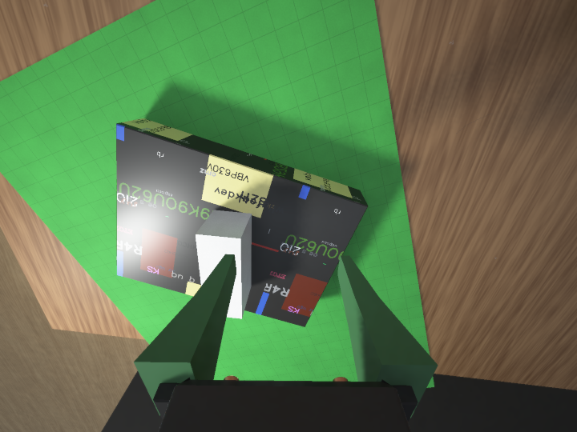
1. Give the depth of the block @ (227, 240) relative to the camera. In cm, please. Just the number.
17.6
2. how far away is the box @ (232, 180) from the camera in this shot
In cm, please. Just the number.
19.7
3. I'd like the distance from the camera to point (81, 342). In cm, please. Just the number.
165.4
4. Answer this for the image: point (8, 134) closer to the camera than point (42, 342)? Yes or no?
Yes
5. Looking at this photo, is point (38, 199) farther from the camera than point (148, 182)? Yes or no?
Yes
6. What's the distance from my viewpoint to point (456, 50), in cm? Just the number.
18.1
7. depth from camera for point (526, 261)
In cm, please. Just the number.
25.6
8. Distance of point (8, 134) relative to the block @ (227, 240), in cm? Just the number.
23.6
